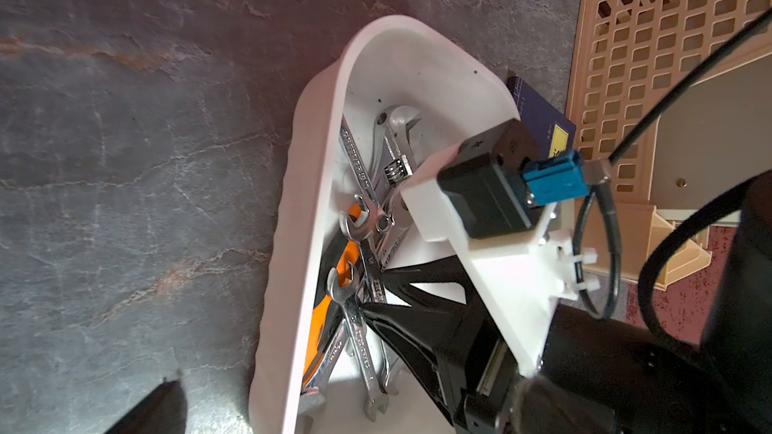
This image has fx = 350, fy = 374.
Prompt: Tell me how far the end effector's fingertips are from the small silver open-end wrench at (x=344, y=295). Roughly is fine. Tell me briefly.
Response: The small silver open-end wrench at (x=344, y=295) is 0.12 m away.

